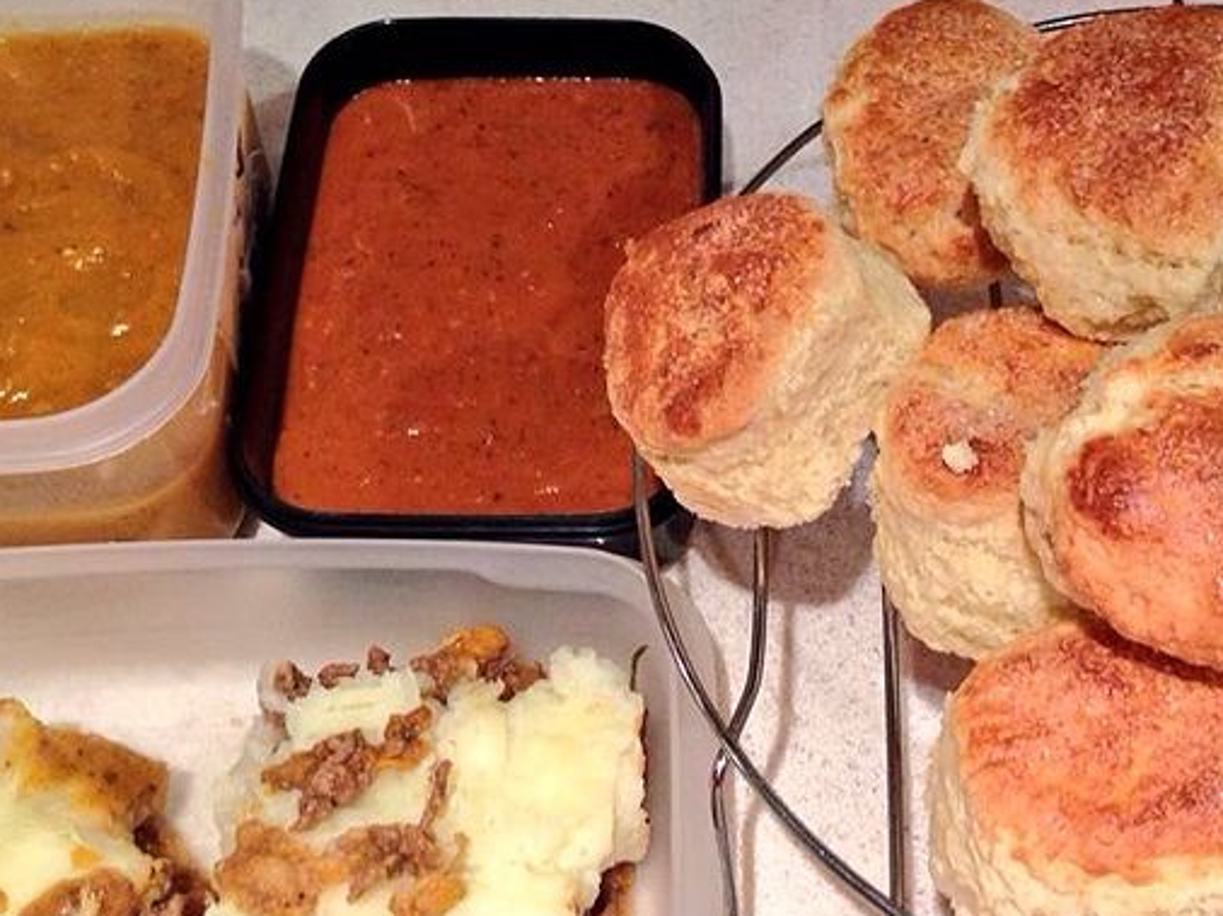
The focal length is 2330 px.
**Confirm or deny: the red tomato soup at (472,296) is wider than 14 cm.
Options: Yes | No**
No

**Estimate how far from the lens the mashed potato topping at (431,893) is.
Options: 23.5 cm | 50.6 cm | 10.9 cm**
50.6 cm

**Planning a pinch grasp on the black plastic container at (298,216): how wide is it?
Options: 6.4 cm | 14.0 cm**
14.0 cm

